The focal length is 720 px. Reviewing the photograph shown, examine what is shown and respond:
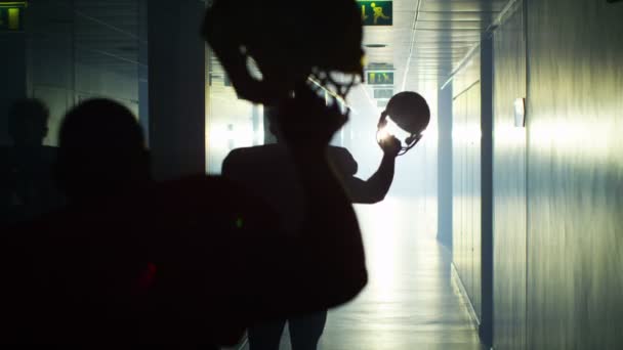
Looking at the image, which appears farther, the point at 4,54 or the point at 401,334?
the point at 401,334

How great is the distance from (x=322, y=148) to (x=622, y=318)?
1.70m

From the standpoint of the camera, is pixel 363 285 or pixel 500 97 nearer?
pixel 363 285

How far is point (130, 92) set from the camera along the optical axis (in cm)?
355

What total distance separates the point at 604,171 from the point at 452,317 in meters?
5.61

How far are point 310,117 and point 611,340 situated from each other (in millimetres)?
1859

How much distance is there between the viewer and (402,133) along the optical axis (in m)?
33.6

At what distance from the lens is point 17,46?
8.61 ft

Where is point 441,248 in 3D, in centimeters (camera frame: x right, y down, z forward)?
(252, 143, 1398)

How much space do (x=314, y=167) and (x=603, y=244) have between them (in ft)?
6.19

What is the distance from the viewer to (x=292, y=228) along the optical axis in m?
1.90

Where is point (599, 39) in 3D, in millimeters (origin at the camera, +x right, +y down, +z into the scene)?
(1053, -496, 2625)

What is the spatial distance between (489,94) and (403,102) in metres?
5.16

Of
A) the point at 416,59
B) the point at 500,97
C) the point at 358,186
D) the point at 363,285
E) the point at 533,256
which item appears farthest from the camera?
the point at 416,59

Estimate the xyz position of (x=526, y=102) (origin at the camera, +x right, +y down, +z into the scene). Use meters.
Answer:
(1.34, -0.45, 4.50)

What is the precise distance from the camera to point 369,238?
1519 centimetres

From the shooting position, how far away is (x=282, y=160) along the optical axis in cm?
245

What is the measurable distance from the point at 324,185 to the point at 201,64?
10.6 ft

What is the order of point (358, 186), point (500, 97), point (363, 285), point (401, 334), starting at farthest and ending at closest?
point (401, 334), point (500, 97), point (358, 186), point (363, 285)

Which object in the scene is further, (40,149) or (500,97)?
(500,97)

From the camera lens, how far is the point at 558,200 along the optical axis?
11.1 ft

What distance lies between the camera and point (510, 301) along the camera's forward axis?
17.4 ft

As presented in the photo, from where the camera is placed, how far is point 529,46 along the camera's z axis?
4352 millimetres
